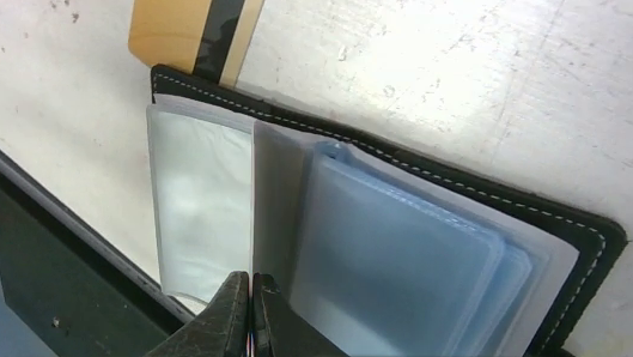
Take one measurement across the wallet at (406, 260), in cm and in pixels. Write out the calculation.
Actual size ≈ 15.3 cm
Edges: (152, 176), (578, 317)
Size in the image = √((578 - 152)² + (317 - 176)²) = 449 px
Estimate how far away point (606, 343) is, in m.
0.121
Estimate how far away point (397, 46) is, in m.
0.125
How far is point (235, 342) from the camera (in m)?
0.096
